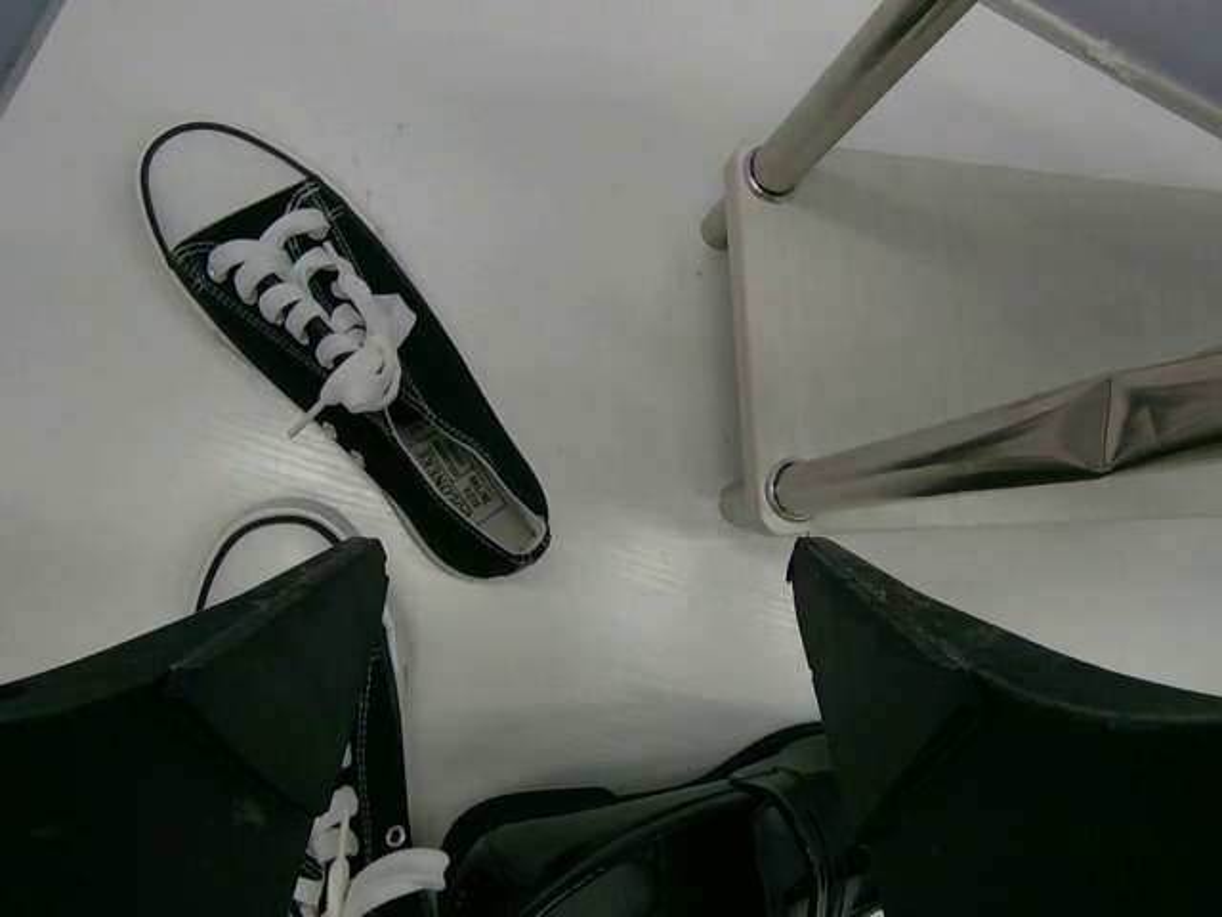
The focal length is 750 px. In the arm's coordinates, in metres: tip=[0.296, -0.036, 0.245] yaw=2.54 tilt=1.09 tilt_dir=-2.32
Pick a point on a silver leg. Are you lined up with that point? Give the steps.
Silver leg: pixel (902, 29)
Going straight down, the gripper lands at: (483, 585)
Gap right in the picture ≈ 0.125 m
Gap up in the picture ≈ 0.187 m
Picture right, in the arm's axes = (cos(yaw), sin(yaw)) = (cos(2.54), sin(2.54)) = (-0.824, 0.566)
Picture up, in the arm's axes = (-sin(yaw), cos(yaw)) = (-0.566, -0.824)
Move = gap right * picture right + gap up * picture up = 0.125 * (-0.824, 0.566) + 0.187 * (-0.566, -0.824) = (-0.209, -0.083) m
Goal = tip + move = (0.296, -0.036) + (-0.209, -0.083) = (0.087, -0.119) m
Length of the move = sqrt((-0.209)^2 + (-0.083)^2) = 0.225 m
Lined up (within 0.02 m)? 0.225 >= 0.02, so no
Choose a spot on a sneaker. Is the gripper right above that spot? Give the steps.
Sneaker: pixel (291, 276)
Going straight down, the gripper lands at: (483, 585)
Gap right in the picture ≈ -0.089 m
Gap up in the picture ≈ 0.128 m
Picture right, in the arm's axes = (cos(yaw), sin(yaw)) = (cos(2.54), sin(2.54)) = (-0.824, 0.566)
Picture up, in the arm's axes = (-sin(yaw), cos(yaw)) = (-0.566, -0.824)
Move = gap right * picture right + gap up * picture up = -0.089 * (-0.824, 0.566) + 0.128 * (-0.566, -0.824) = (0.001, -0.156) m
Goal = tip + move = (0.296, -0.036) + (0.001, -0.156) = (0.297, -0.192) m
Length of the move = sqrt(0.001^2 + (-0.156)^2) = 0.156 m
Lined up (within 0.02 m)? 0.156 >= 0.02, so no
